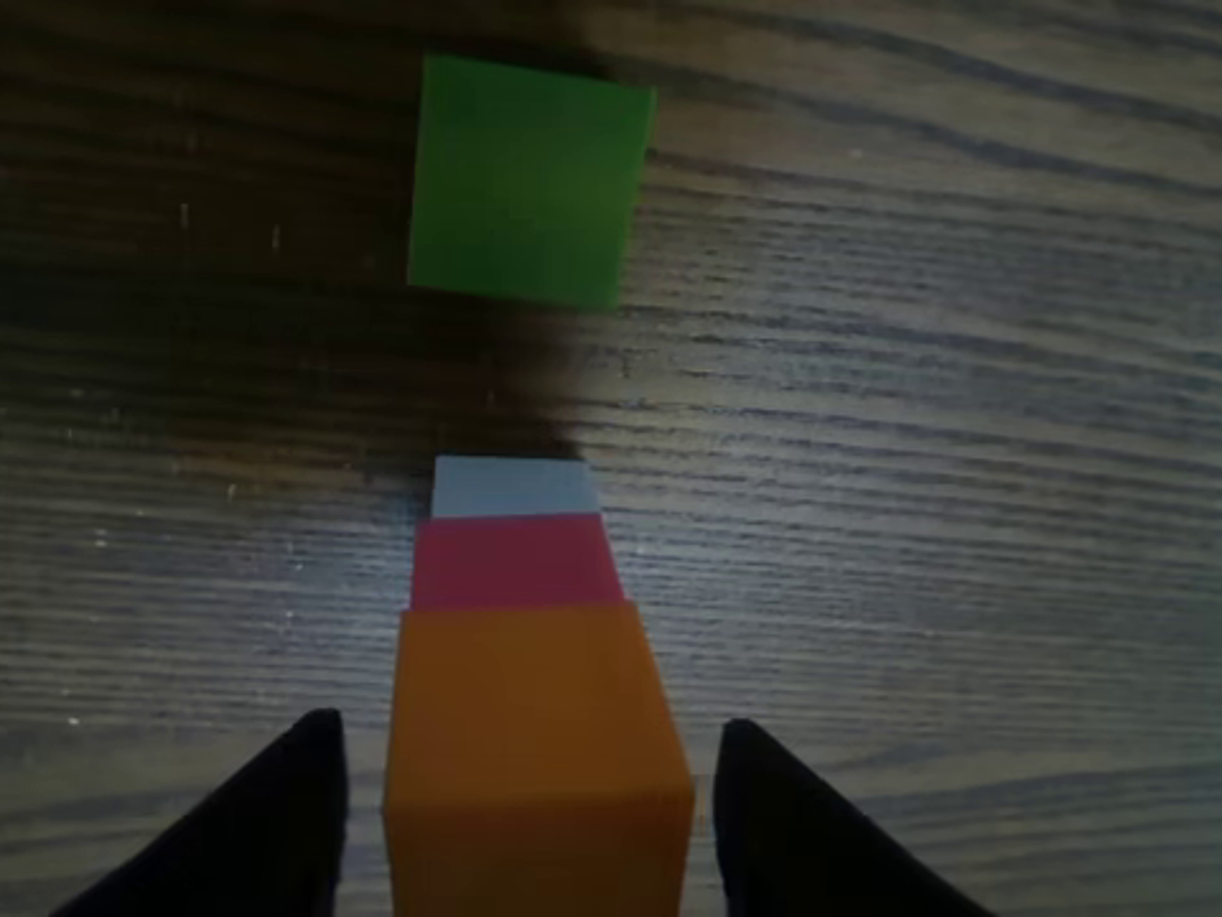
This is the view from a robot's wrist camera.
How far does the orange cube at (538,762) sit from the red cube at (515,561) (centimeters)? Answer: They're about 3.4 centimeters apart.
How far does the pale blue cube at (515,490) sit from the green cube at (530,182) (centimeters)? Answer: They're about 5.1 centimeters apart.
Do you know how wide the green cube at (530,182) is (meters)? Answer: I'd put it at 0.026 meters.
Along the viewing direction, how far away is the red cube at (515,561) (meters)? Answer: It's about 0.104 meters away.
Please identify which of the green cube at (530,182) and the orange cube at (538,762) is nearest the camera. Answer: The orange cube sits closer.
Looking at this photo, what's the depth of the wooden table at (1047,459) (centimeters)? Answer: Estimated at 14.8 centimeters.
